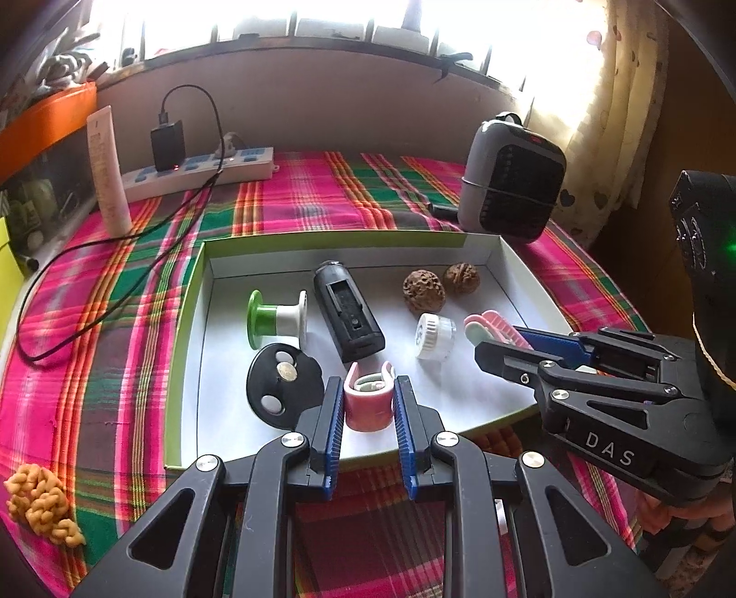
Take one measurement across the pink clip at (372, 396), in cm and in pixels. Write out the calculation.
True size ≈ 1.9 cm
Edges: (344, 396), (392, 396)
Size in the image = 392 - 344 = 48 px
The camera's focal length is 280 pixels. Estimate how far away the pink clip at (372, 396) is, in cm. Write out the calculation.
Depth = focal length · true size / size in the image = 280 · 1.9 / 48 = 11.1 cm
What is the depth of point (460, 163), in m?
0.554
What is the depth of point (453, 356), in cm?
17.5
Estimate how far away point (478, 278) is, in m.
0.201
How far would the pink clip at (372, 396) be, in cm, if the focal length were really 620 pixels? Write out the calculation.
Depth = focal length · true size / size in the image = 620 · 1.9 / 48 = 24.5 cm
